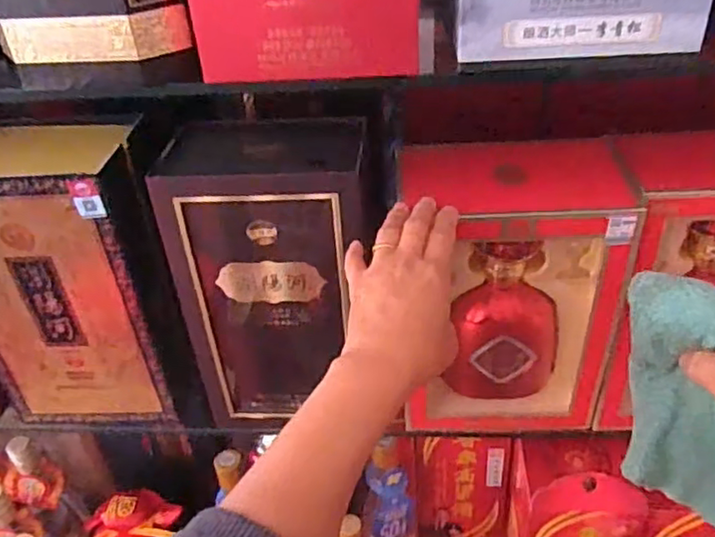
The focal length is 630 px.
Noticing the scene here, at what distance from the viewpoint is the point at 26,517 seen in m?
0.833

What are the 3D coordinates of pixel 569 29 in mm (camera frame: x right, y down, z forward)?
(138, -155, 413)

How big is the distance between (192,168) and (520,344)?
13.09 inches

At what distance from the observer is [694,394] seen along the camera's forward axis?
0.393 m

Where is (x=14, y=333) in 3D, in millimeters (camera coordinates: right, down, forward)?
(-336, 63, 622)

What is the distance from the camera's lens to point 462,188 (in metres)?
0.509

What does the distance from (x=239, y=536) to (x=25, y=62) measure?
0.353 metres

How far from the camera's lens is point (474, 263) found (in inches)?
22.24

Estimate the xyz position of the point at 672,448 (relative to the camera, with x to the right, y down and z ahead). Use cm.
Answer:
(20.4, 11.7, 41.2)

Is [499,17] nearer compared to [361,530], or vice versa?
[499,17]

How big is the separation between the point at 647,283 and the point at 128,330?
1.490 ft

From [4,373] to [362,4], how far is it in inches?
20.37

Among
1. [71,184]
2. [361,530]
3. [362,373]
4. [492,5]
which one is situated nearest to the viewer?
[362,373]

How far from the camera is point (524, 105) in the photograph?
1.733 ft

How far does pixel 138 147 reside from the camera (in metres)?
0.548

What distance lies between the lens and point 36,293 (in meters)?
0.583

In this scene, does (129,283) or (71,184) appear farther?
(129,283)

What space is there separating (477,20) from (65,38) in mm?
278

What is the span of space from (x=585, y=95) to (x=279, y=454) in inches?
14.98

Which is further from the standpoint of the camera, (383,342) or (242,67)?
(242,67)

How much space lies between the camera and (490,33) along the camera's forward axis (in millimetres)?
417

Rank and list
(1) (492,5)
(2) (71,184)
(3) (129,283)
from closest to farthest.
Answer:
(1) (492,5) → (2) (71,184) → (3) (129,283)

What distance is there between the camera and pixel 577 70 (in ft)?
1.680
